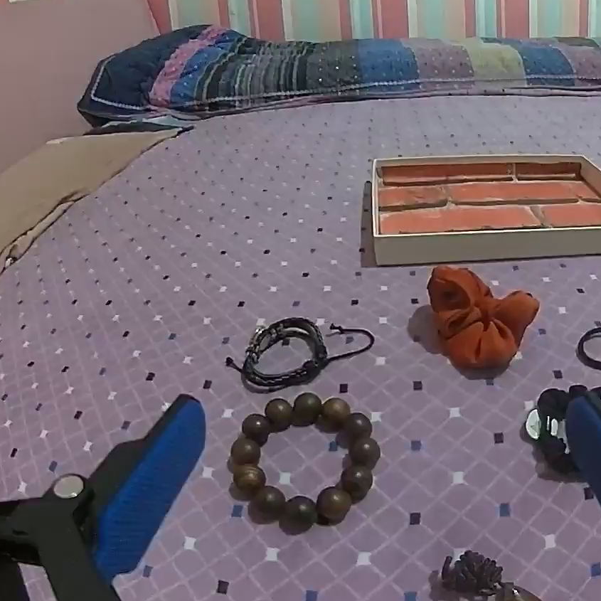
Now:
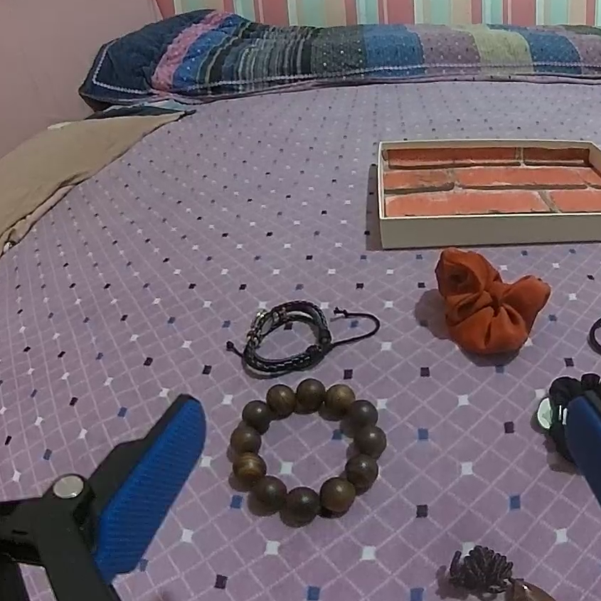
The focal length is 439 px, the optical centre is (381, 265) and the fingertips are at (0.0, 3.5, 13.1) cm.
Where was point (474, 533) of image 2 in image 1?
[465, 539]
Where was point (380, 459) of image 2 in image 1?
[374, 469]
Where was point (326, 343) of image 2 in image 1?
[322, 359]
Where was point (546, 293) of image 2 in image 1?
[535, 307]
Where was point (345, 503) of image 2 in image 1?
[341, 512]
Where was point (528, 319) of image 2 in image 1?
[517, 333]
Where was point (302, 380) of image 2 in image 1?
[299, 394]
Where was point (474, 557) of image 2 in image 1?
[464, 561]
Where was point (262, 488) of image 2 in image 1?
[262, 497]
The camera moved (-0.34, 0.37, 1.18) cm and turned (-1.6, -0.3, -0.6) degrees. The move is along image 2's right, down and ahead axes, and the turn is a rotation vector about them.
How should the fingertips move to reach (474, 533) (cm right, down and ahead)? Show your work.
Match in image 1: (465, 539)
Lens distortion: too large to triangulate
Depth by eye ≈ 20.3 cm
Right of the camera ≈ 5.1 cm
Down from the camera ≈ 14.6 cm
Offset = (right, down, depth) - fingertips = (5.1, 14.6, 20.3) - (0.0, 3.5, 13.1) = (5.1, 11.1, 7.2) cm
Between the fingers? no
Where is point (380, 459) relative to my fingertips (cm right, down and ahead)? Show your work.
Match in image 1: (374, 469)
Lens distortion: too large to triangulate
Depth by eye ≈ 24.4 cm
Right of the camera ≈ -0.1 cm
Down from the camera ≈ 11.5 cm
Offset = (right, down, depth) - fingertips = (-0.1, 11.5, 24.4) - (0.0, 3.5, 13.1) = (-0.1, 8.0, 11.3) cm
Between the fingers? no
